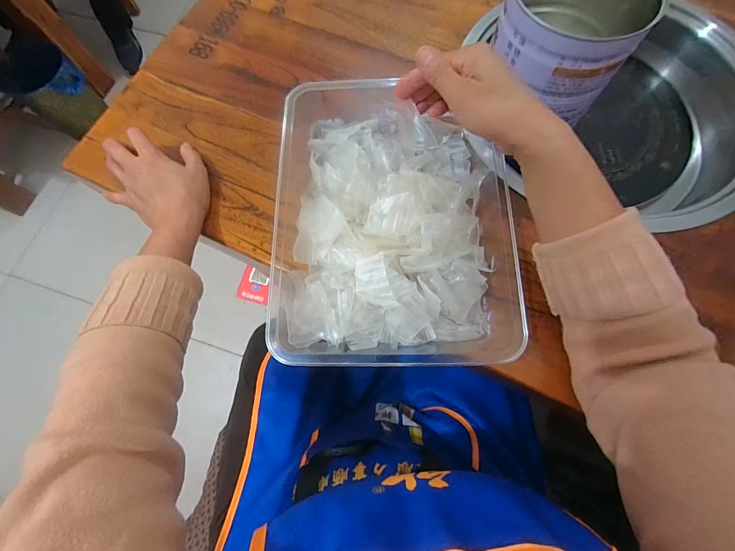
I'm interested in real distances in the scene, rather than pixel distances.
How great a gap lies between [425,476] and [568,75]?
39.7cm

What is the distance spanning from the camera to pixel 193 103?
44.3 cm

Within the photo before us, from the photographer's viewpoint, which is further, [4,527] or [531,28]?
[531,28]

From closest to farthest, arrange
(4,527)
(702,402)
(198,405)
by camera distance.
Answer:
(4,527)
(702,402)
(198,405)

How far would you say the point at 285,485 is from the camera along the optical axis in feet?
1.263

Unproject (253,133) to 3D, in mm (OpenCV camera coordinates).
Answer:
(-147, -183, 425)

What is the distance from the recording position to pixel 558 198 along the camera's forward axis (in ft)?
0.868

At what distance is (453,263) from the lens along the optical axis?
32.1 centimetres

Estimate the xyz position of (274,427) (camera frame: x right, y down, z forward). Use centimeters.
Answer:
(-13.9, 22.7, 49.0)

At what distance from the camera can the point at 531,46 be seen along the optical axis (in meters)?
0.322

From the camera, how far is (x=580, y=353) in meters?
0.297

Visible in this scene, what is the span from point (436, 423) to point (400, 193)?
0.356m

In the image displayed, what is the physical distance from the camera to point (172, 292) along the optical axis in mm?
294

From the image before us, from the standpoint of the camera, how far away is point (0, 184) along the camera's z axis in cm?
125.9

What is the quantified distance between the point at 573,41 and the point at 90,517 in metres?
0.506

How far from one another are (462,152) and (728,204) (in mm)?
290

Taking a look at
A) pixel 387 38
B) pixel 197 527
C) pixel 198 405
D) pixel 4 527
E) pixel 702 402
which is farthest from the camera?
pixel 198 405

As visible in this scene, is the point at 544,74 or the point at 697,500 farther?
the point at 544,74

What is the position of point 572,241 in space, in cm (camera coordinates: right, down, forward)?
(16.8, -2.8, 27.0)

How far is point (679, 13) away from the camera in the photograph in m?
0.488

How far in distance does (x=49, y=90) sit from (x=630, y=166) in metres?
1.792

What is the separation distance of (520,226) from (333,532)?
331mm

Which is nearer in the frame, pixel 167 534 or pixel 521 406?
pixel 167 534
